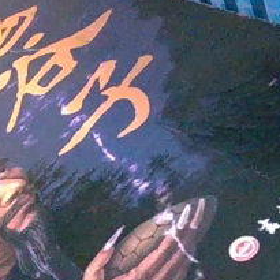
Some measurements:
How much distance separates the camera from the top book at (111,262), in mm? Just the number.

109

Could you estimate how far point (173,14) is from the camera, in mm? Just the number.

156

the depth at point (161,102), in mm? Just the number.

133

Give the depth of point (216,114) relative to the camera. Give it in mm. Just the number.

121

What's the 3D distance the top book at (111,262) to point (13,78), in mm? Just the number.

90

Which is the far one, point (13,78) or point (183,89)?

point (13,78)

